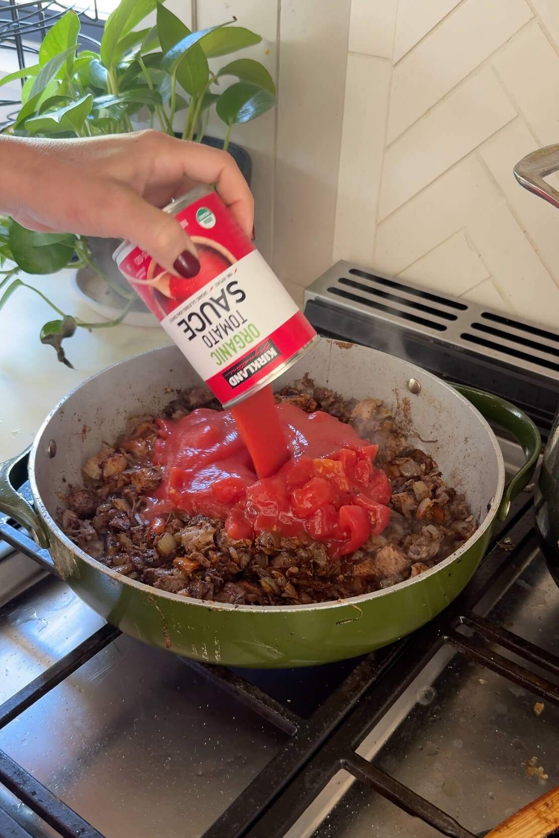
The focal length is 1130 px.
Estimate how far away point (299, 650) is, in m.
0.589
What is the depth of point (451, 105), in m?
0.761
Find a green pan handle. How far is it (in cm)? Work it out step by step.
Location: (519, 434)
Edge pixels: (490, 394), (524, 488)
Span in the image = √((524 - 490)² + (488 - 394)²) = 100 px
Actual span ≈ 6.1 cm
Depth = focal length × actual span / span in the image = 1130 × 6.1 / 100 = 68.9 cm
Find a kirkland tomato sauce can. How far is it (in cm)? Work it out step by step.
Location: (222, 302)
Edge pixels: (163, 208), (272, 381)
Span in the image = √((272 - 163)² + (381 - 208)²) = 204 px
Actual span ≈ 10.7 cm
Depth = focal length × actual span / span in the image = 1130 × 10.7 / 204 = 59.3 cm
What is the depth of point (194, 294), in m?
0.586
